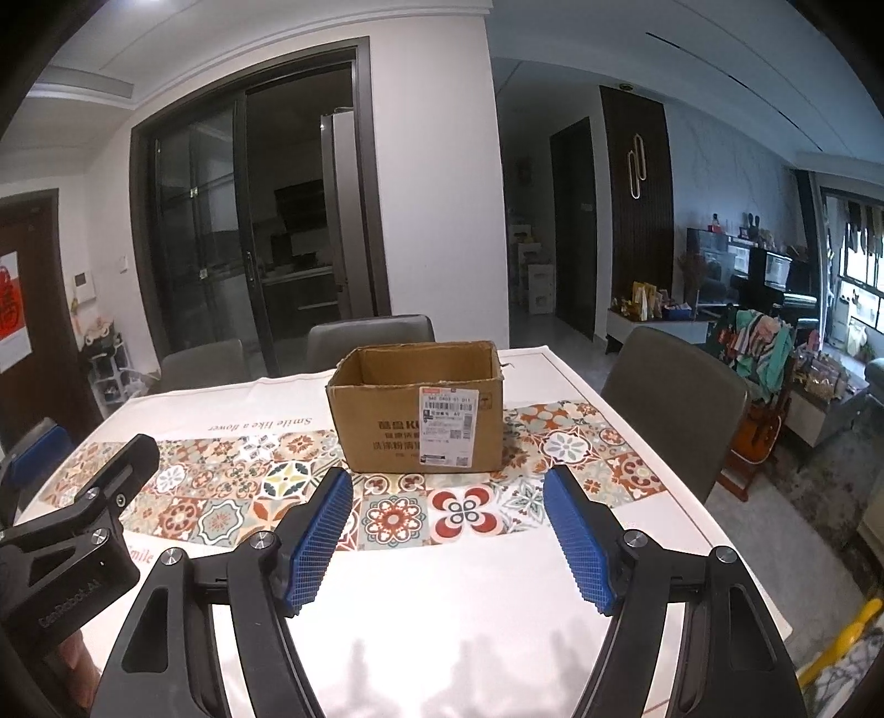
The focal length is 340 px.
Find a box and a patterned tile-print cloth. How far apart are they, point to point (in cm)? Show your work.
Box: pixel (379, 390), depth ≈ 41.7 cm
Patterned tile-print cloth: pixel (213, 492), depth ≈ 44.2 cm
Difference across the image ≈ 34.5 cm
Depth difference = 44.2 - 41.7 = 2.5 cm
Distance = sqrt(difference across the image^2 + depth difference^2) = sqrt(34.5^2 + 2.5^2) = 34.6 cm
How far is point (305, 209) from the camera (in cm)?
310.3
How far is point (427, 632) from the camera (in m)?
0.260
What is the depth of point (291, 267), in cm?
341.4
